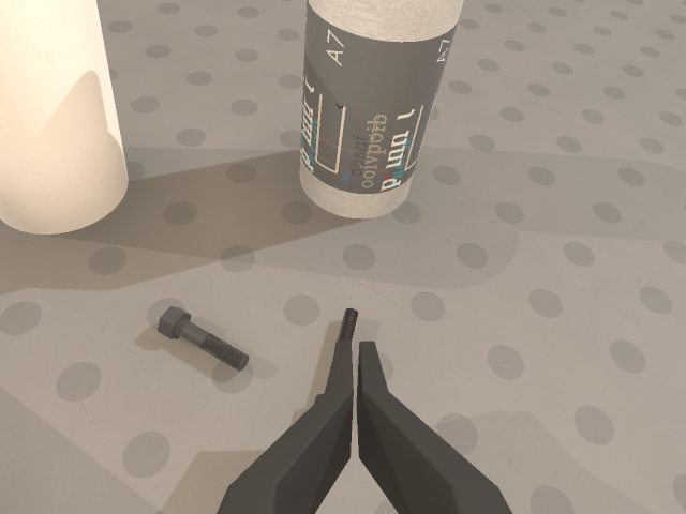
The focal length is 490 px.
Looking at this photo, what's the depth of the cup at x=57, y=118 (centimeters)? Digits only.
15.0
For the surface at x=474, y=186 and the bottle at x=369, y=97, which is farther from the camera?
surface at x=474, y=186
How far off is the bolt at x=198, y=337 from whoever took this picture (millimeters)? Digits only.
159
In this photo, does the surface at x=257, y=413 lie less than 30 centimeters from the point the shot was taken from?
yes
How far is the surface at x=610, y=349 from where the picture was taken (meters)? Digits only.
0.181
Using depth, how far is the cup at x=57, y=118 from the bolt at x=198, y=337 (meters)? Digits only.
0.080
